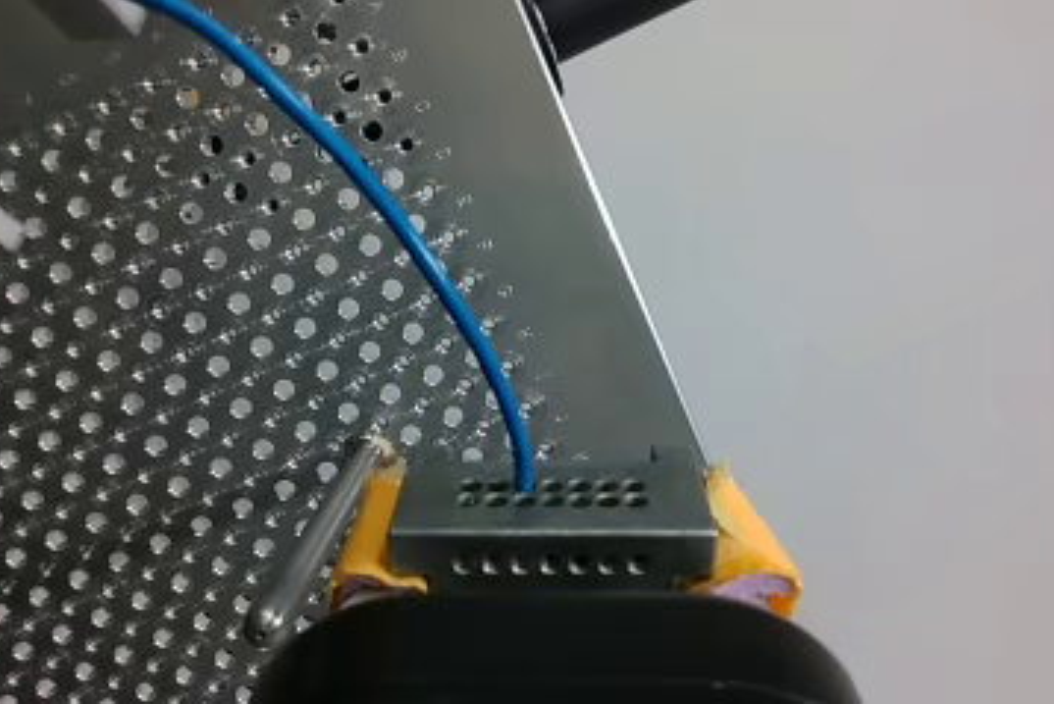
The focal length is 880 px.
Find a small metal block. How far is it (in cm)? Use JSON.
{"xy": [613, 525], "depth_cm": 10.9}
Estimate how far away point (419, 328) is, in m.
0.370
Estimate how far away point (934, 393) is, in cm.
38.9
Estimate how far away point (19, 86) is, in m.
0.348
